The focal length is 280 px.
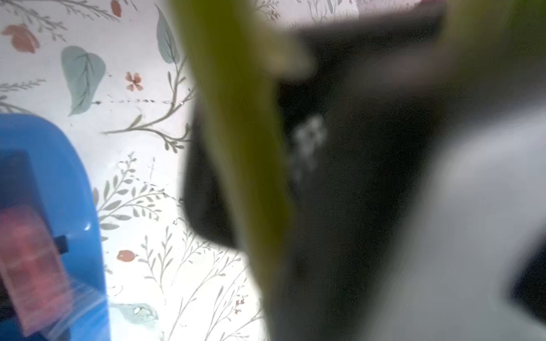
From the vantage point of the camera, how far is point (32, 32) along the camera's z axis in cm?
13.8

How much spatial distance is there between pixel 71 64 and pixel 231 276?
0.154 m

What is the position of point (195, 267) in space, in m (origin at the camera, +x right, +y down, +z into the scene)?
(-0.052, 0.062, 0.184)

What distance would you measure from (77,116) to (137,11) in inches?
2.91

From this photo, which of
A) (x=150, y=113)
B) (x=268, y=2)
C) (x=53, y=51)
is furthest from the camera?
(x=268, y=2)

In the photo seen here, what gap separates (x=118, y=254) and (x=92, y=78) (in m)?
0.088

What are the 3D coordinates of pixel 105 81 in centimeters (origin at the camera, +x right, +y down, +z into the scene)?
(-9.1, -4.4, 15.9)

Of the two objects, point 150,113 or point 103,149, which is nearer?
point 103,149

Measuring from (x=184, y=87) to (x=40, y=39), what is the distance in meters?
0.075

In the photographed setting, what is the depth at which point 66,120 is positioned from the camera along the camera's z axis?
142 millimetres

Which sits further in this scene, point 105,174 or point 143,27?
point 143,27

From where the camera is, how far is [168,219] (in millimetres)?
175

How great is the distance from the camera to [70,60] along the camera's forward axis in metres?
0.148

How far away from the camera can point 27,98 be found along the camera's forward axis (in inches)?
5.19

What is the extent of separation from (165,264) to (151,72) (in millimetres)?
110

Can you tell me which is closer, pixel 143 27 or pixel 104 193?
pixel 104 193

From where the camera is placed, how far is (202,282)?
187 millimetres

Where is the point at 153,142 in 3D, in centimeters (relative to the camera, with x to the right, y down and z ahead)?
(-7.2, -1.5, 17.5)

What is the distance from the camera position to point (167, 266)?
0.559 ft

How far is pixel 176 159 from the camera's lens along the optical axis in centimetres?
18.5

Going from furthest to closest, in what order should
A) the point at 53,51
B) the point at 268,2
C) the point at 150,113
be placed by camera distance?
the point at 268,2 → the point at 150,113 → the point at 53,51

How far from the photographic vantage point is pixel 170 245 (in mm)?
174

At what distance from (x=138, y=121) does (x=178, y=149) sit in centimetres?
2.8
